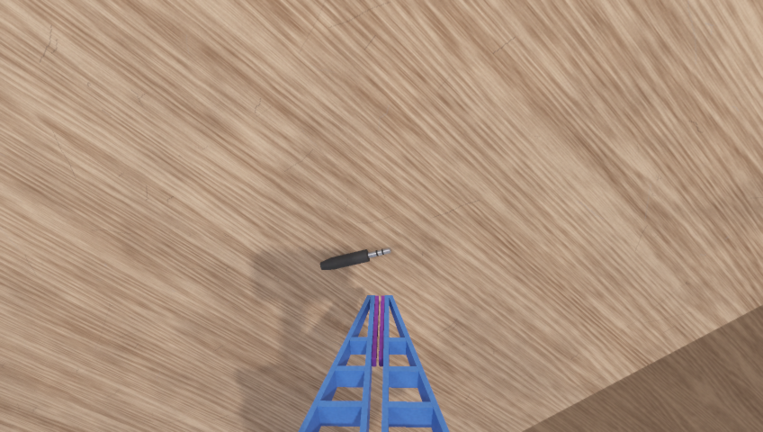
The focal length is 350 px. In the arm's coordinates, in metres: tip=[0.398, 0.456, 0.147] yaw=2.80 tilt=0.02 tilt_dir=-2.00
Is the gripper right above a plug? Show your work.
Plug: pixel (352, 258)
Where the gripper would land: (383, 219)
Gap right in the picture ≈ -0.018 m
Gap up in the picture ≈ -0.023 m
Picture right, in the arm's axes = (cos(yaw), sin(yaw)) = (cos(2.80), sin(2.80)) = (-0.942, 0.335)
Picture up, in the arm's axes = (-sin(yaw), cos(yaw)) = (-0.335, -0.942)
Move = gap right · picture right + gap up · picture up = -0.018 · (-0.942, 0.335) + (-0.023) · (-0.335, -0.942) = (0.025, 0.016) m
Target = tip + move = (0.398, 0.456) + (0.025, 0.016) = (0.423, 0.472) m
Distance to move = √(0.025² + 0.016²) = 0.030 m
Lined up (within 0.02 m)? 0.030 ≥ 0.02, so no
